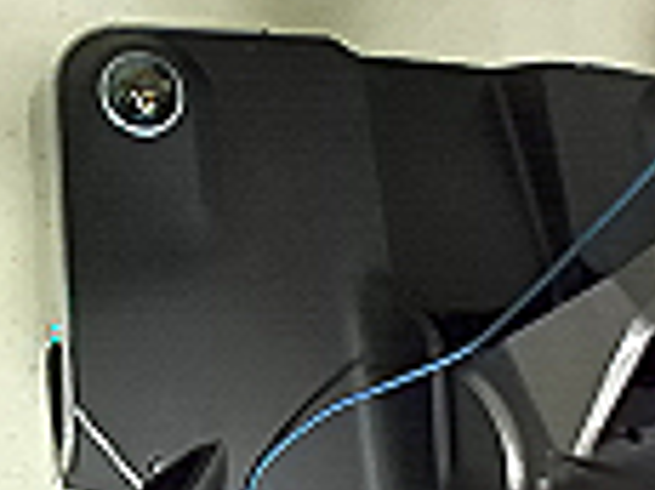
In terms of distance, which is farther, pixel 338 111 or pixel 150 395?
pixel 338 111

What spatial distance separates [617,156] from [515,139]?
0.101 metres

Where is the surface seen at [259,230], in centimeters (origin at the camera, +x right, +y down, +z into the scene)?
(-4.8, -1.0, 35.9)

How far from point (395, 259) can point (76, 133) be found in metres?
0.253

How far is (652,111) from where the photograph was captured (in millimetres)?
552

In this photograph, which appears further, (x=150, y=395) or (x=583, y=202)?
(x=583, y=202)

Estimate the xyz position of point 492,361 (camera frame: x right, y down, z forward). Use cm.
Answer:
(10.0, 7.1, 32.2)

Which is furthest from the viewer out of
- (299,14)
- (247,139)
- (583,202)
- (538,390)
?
(299,14)

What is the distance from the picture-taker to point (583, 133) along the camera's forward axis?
1.681 ft

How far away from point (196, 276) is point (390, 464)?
7.16 inches

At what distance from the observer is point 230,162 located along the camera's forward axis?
1.182 feet

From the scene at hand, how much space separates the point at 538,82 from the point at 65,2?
1.752ft

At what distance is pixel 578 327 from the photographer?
28.8cm

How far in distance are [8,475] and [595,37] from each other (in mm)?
1109

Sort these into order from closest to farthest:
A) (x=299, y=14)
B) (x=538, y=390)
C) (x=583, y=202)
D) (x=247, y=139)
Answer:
(x=538, y=390), (x=247, y=139), (x=583, y=202), (x=299, y=14)

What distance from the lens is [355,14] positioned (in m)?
0.757

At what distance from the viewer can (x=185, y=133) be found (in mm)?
350

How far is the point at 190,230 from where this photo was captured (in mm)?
343

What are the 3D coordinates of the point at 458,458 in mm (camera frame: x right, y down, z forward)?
(84, 137, 337)

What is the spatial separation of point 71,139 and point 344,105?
7.75 inches

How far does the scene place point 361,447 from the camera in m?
0.351

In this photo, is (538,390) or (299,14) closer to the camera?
(538,390)

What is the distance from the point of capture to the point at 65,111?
12.60 inches
